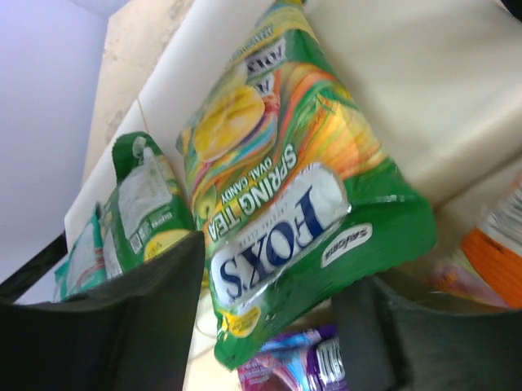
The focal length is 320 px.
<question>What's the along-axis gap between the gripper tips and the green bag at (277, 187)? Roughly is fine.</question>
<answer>1 cm more.</answer>
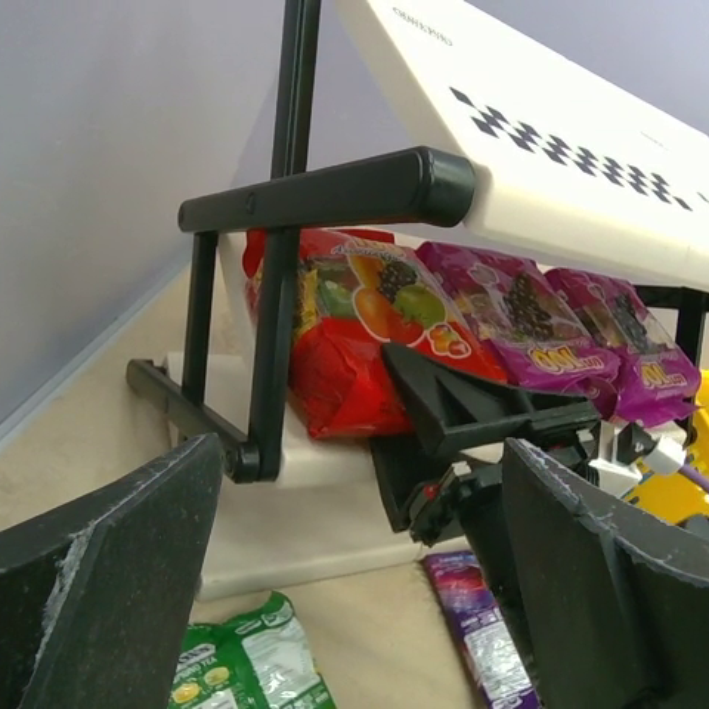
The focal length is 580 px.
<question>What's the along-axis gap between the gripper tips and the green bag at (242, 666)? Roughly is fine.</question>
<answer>4 cm more.</answer>
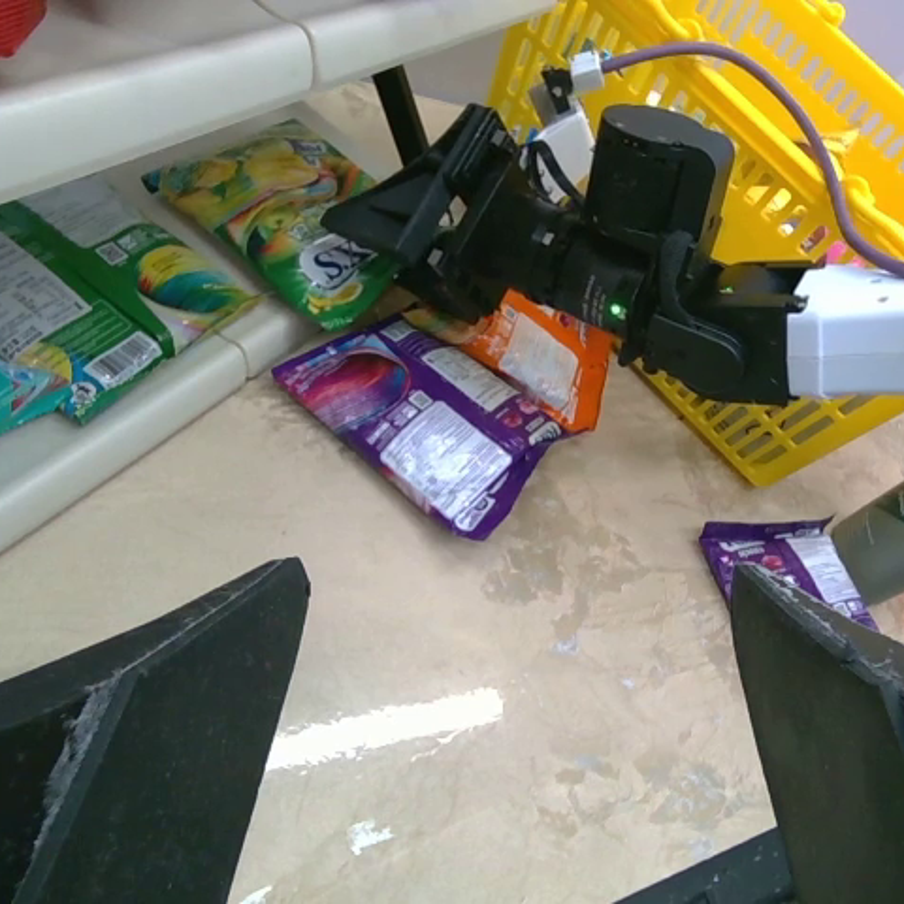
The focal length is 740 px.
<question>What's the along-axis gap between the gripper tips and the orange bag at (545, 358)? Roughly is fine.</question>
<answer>34 cm more.</answer>
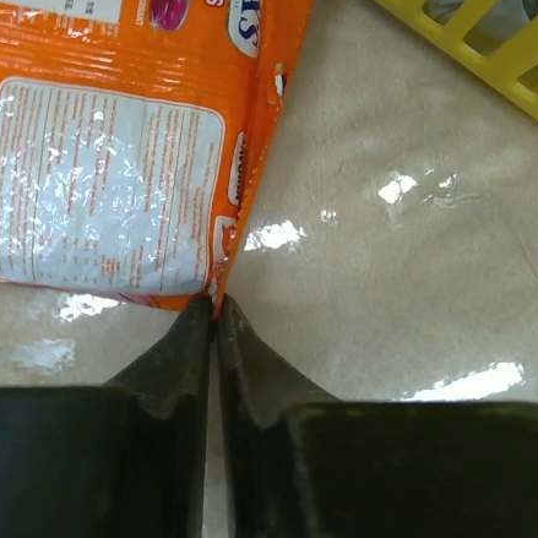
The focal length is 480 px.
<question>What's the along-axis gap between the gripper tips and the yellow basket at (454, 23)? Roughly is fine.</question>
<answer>5 cm more.</answer>
